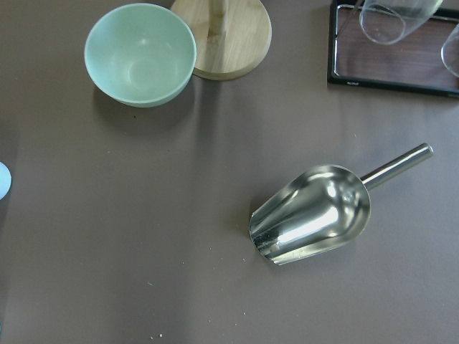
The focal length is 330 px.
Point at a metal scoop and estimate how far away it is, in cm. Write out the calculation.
Position in the image: (319, 211)
Edges: (261, 253), (398, 157)
Size in pixels = sqrt((398 - 261)^2 + (253 - 157)^2) = 167 px
Real size ≈ 20.4 cm
Distance from the camera = focal length * real size / size in pixels = 330 * 20.4 / 167 = 40.3 cm
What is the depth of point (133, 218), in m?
0.419
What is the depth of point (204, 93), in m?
0.459
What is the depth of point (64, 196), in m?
0.420
